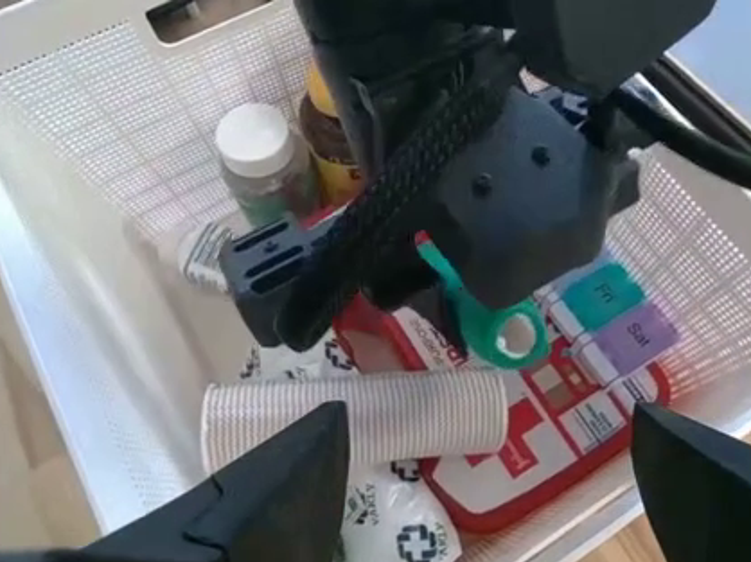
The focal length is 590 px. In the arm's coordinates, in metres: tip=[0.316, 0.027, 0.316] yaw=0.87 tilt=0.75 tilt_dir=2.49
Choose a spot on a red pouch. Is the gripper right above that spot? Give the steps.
Red pouch: pixel (532, 440)
Where the gripper would land: (482, 517)
Offset right in the image ≈ 0.031 m
Offset up in the image ≈ 0.044 m
Image right, in the arm's axes = (cos(yaw), sin(yaw)) = (cos(0.87), sin(0.87)) = (0.645, 0.764)
Image up, in the arm's axes = (-sin(yaw), cos(yaw)) = (-0.764, 0.645)
Move = offset right · image right + offset up · image up = 0.031 · (0.645, 0.764) + 0.044 · (-0.764, 0.645) = (-0.014, 0.052) m
Target = tip + move = (0.316, 0.027) + (-0.014, 0.052) = (0.302, 0.079) m
Length of the move = √((-0.014)² + 0.052²) = 0.054 m
Lined up (within 0.02 m)? 0.054 ≥ 0.02, so no
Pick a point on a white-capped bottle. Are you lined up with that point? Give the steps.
White-capped bottle: pixel (256, 148)
Where the gripper would land: (482, 517)
Offset right in the image ≈ -0.147 m
Offset up in the image ≈ 0.233 m
Image right, in the arm's axes = (cos(yaw), sin(yaw)) = (cos(0.87), sin(0.87)) = (0.645, 0.764)
Image up, in the arm's axes = (-sin(yaw), cos(yaw)) = (-0.764, 0.645)
Move = offset right · image right + offset up · image up = -0.147 · (0.645, 0.764) + 0.233 · (-0.764, 0.645) = (-0.273, 0.038) m
Target = tip + move = (0.316, 0.027) + (-0.273, 0.038) = (0.043, 0.065) m
Length of the move = √((-0.273)² + 0.038²) = 0.276 m
Lined up (within 0.02 m)? 0.276 ≥ 0.02, so no
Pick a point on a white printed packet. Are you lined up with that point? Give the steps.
White printed packet: pixel (394, 537)
Where the gripper would land: (482, 517)
Offset right in the image ≈ -0.049 m
Offset up in the image ≈ -0.011 m
Image right, in the arm's axes = (cos(yaw), sin(yaw)) = (cos(0.87), sin(0.87)) = (0.645, 0.764)
Image up, in the arm's axes = (-sin(yaw), cos(yaw)) = (-0.764, 0.645)
Move = offset right · image right + offset up · image up = -0.049 · (0.645, 0.764) + (-0.011) · (-0.764, 0.645) = (-0.023, -0.045) m
Target = tip + move = (0.316, 0.027) + (-0.023, -0.045) = (0.293, -0.018) m
Length of the move = √((-0.023)² + (-0.045)²) = 0.051 m
Lined up (within 0.02 m)? 0.051 ≥ 0.02, so no
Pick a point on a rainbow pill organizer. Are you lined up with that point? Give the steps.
Rainbow pill organizer: pixel (613, 311)
Where the gripper would land: (482, 517)
Offset right in the image ≈ 0.082 m
Offset up in the image ≈ 0.119 m
Image right, in the arm's axes = (cos(yaw), sin(yaw)) = (cos(0.87), sin(0.87)) = (0.645, 0.764)
Image up, in the arm's axes = (-sin(yaw), cos(yaw)) = (-0.764, 0.645)
Move = offset right · image right + offset up · image up = 0.082 · (0.645, 0.764) + 0.119 · (-0.764, 0.645) = (-0.038, 0.139) m
Target = tip + move = (0.316, 0.027) + (-0.038, 0.139) = (0.278, 0.166) m
Length of the move = √((-0.038)² + 0.139²) = 0.144 m
Lined up (within 0.02 m)? 0.144 ≥ 0.02, so no
